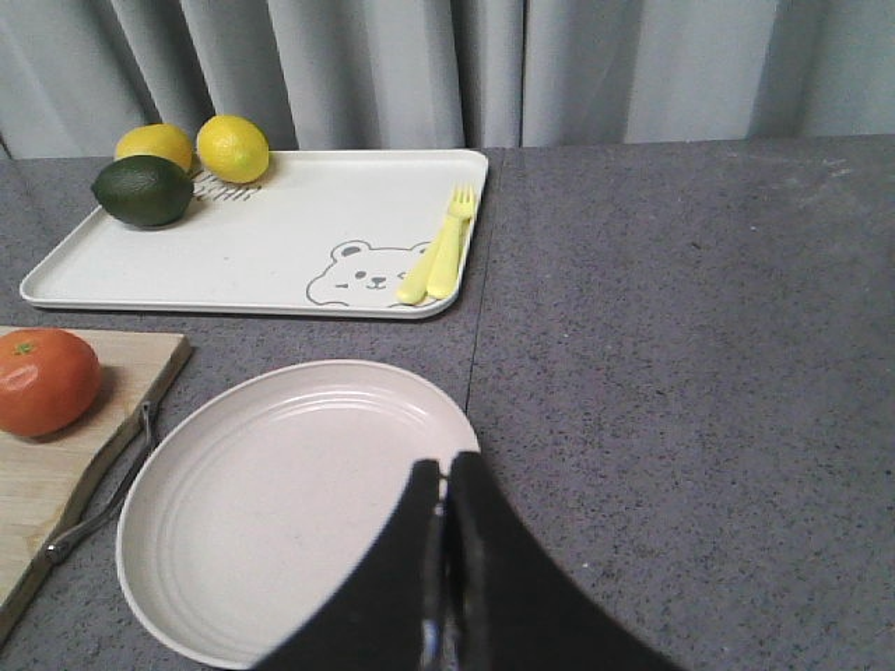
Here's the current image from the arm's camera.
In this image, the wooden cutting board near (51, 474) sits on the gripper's left.
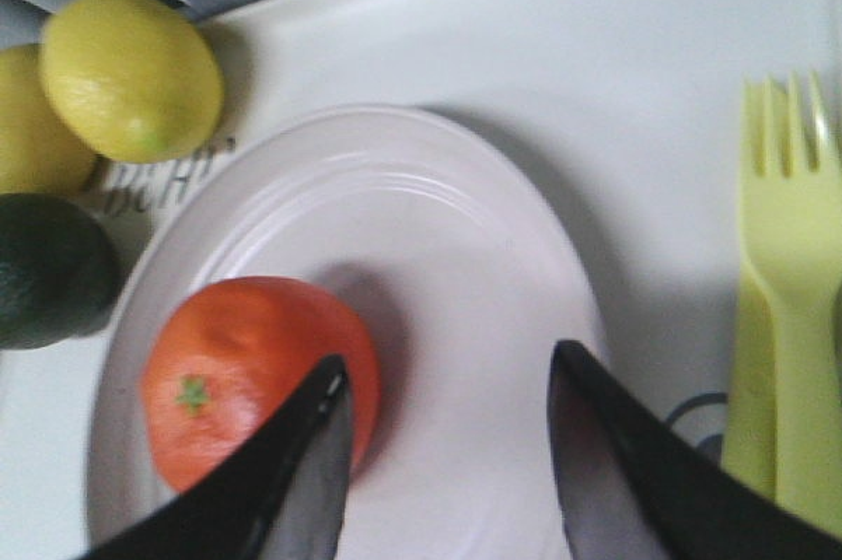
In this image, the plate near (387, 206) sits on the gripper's left.
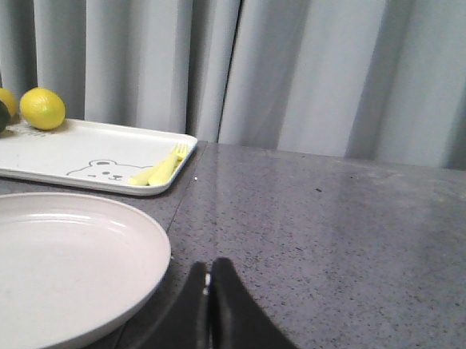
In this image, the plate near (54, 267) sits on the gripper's left.
